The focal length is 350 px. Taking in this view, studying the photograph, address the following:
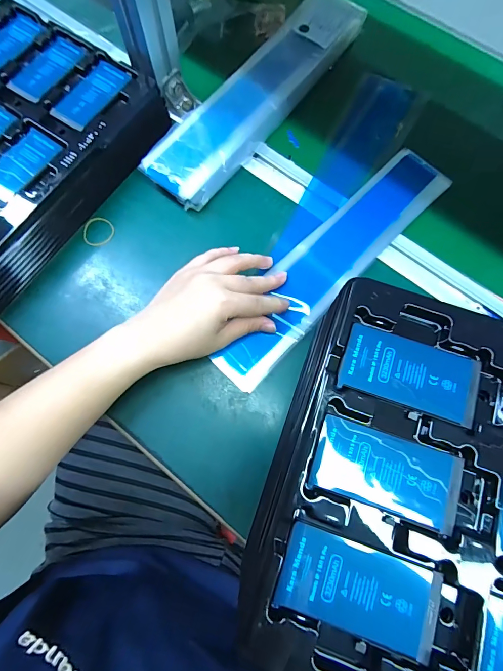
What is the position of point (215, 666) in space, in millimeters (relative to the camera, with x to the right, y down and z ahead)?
(-22, 197, 209)

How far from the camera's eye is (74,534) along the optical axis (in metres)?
0.403

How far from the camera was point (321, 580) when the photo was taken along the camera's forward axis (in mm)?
193

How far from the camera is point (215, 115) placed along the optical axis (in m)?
0.386

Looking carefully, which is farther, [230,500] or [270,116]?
[270,116]

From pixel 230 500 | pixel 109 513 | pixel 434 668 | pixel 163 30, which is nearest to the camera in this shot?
pixel 434 668

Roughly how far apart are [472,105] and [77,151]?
0.460m

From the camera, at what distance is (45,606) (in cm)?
19.3

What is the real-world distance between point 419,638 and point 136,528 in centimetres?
32.2

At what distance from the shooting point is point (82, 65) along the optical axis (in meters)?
0.376

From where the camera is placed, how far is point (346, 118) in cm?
42.1

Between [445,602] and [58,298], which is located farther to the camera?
[58,298]

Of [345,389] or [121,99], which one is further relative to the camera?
[121,99]

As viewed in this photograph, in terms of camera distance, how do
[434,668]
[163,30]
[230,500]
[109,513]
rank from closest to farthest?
[434,668], [230,500], [163,30], [109,513]

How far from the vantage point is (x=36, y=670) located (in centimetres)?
15.9

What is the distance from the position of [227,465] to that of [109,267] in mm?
236

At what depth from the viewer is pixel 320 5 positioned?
427mm

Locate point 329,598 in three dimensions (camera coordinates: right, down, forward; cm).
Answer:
(4.2, 14.3, 19.1)

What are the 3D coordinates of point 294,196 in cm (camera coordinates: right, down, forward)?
(4.8, -15.5, 39.3)

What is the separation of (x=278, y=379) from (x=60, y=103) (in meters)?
0.360

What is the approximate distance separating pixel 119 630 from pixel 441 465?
0.208 metres

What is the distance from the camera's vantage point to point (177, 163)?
0.368m

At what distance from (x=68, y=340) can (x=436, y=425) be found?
334mm
